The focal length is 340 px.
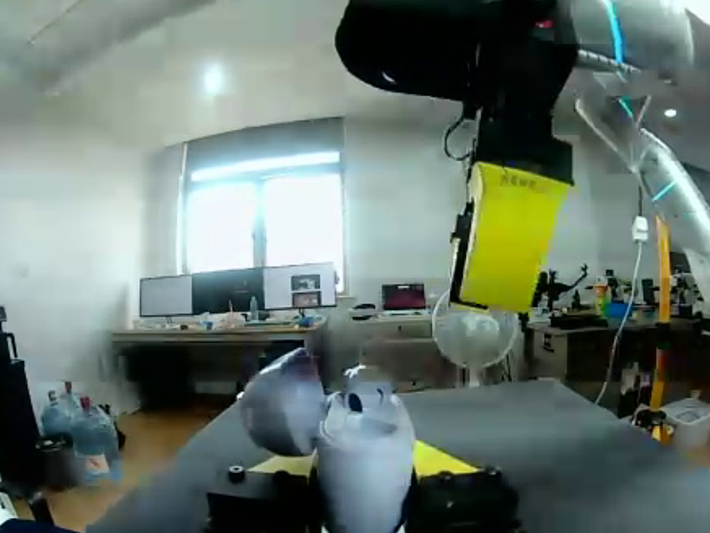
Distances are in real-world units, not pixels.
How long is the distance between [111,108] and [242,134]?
51.70 inches

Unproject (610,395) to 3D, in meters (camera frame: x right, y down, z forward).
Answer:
(1.232, 0.575, 1.218)

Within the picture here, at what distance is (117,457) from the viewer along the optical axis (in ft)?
4.442

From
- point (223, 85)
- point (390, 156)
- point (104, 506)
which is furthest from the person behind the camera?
point (390, 156)

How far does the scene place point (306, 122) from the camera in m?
2.962

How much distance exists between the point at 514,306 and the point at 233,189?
3.286 meters

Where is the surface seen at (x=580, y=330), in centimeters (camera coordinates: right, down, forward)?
(99.3, 25.2, 124.9)

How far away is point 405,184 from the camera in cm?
284.5

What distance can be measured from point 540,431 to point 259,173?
3.090 meters

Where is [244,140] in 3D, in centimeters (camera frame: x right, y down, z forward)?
(-104.3, -122.5, 300.2)

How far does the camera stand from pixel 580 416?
1.383ft

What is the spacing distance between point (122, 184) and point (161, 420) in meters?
2.044

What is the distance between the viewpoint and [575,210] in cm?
262.3

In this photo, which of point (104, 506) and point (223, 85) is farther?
point (223, 85)

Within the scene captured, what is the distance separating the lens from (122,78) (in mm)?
1784

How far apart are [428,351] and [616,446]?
2195 millimetres

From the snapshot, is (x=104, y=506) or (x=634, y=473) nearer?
(x=634, y=473)

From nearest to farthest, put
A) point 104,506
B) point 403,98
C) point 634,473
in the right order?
point 634,473 → point 104,506 → point 403,98

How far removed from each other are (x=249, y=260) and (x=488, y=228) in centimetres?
306.6

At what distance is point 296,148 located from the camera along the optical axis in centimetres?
296.1

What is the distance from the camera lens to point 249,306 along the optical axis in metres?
2.509

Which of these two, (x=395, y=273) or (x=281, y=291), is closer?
(x=281, y=291)

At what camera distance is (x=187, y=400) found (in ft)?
8.770
